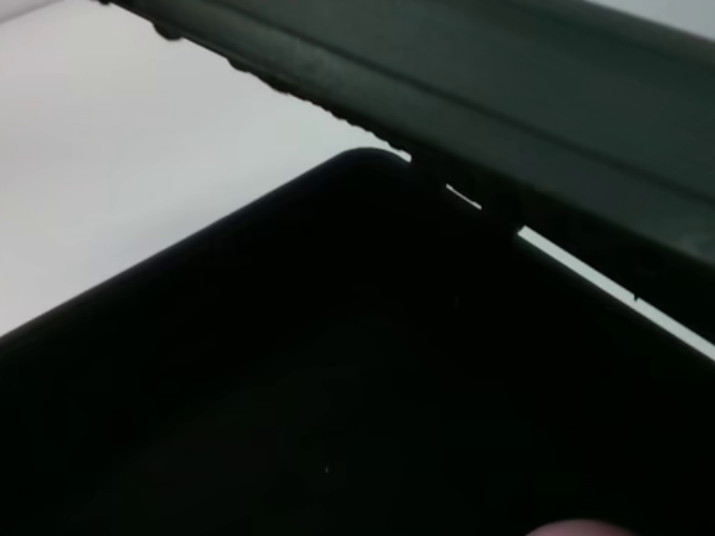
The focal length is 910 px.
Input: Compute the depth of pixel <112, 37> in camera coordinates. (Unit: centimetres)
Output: 54.5
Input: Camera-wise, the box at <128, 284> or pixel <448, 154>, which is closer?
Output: pixel <448, 154>
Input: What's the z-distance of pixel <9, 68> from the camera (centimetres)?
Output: 52.4
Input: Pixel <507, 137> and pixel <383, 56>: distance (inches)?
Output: 1.0
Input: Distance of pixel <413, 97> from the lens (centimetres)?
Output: 13.6
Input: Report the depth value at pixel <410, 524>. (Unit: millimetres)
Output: 342
